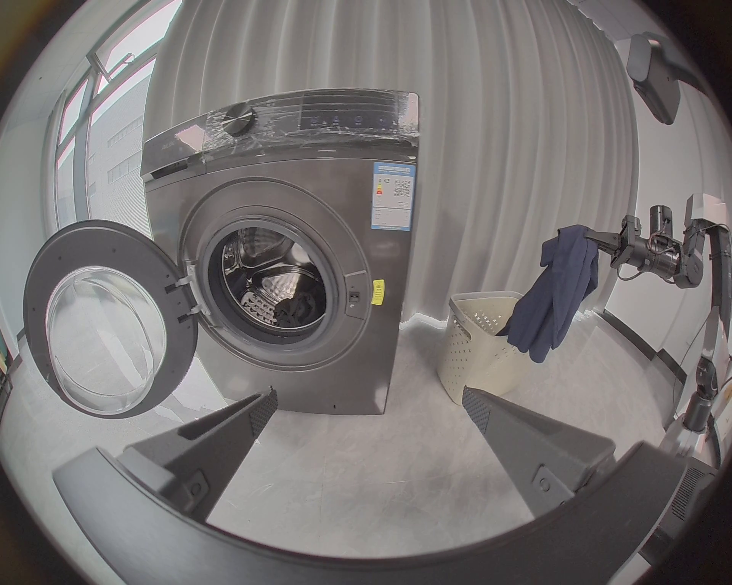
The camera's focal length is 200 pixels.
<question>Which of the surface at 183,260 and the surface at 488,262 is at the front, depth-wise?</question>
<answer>the surface at 183,260</answer>
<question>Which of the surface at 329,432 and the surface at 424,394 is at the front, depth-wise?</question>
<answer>the surface at 329,432</answer>
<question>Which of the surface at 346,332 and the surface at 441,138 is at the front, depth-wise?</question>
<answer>the surface at 346,332</answer>
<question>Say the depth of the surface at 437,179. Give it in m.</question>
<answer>approximately 0.799 meters</answer>
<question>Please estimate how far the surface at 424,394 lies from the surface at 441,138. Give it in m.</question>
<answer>approximately 1.090 meters</answer>
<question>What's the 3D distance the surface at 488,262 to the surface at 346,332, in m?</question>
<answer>approximately 0.870 meters</answer>
